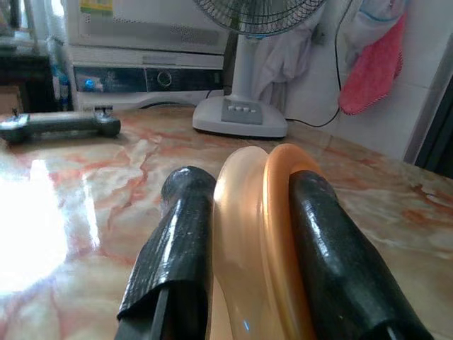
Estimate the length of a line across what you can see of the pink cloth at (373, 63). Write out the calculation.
True size ≈ 10.8 cm
Opposite edges: (360, 56), (396, 76)
Apparent size = sqrt((396 - 360)^2 + (76 - 56)^2) = 41 px
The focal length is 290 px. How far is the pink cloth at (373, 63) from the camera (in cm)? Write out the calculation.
Depth = focal length * true size / apparent size = 290 * 10.8 / 41 = 76.4 cm
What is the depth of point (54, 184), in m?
0.41
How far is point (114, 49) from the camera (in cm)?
87.9
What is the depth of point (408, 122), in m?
0.78
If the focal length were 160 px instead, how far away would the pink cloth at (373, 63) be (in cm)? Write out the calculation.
Depth = focal length * true size / apparent size = 160 * 10.8 / 41 = 42.1 cm
